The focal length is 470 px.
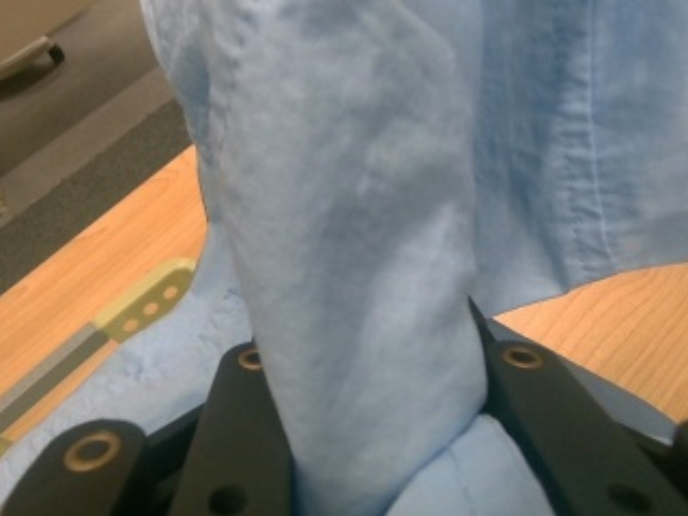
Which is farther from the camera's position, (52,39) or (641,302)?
(52,39)

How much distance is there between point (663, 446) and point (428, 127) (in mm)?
55

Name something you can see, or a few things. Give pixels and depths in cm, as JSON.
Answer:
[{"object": "basket", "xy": [125, 317], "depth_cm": 26.6}]

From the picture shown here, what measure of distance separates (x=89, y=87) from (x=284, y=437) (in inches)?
72.47

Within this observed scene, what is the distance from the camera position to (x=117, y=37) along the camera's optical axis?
1690 millimetres

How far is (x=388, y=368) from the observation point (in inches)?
2.49

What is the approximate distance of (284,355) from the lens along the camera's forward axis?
62mm

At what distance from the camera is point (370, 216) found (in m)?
0.06

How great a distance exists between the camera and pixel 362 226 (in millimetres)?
61

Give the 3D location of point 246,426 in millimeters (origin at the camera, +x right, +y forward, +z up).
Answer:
(-14, 64, -23)

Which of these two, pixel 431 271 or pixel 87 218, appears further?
pixel 87 218

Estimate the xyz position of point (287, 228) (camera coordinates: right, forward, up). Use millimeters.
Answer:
(-7, 58, 4)

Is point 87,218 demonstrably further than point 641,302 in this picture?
Yes

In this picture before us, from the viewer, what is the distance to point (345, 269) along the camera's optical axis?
0.201 ft

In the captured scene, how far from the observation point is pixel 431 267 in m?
0.07

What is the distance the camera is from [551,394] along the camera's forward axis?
7.0 centimetres

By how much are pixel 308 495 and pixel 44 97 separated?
1930 millimetres
